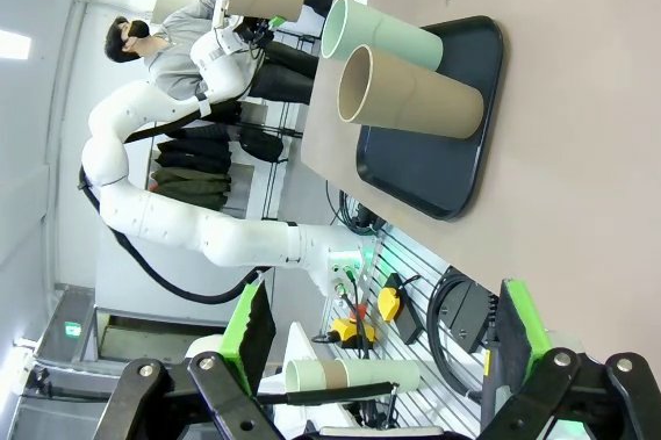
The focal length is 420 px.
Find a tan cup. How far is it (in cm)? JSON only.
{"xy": [388, 92], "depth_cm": 42.3}
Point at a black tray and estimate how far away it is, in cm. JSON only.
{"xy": [424, 170], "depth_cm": 59.0}
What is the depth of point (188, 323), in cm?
415.7
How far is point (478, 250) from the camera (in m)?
0.470
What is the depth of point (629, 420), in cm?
6.9
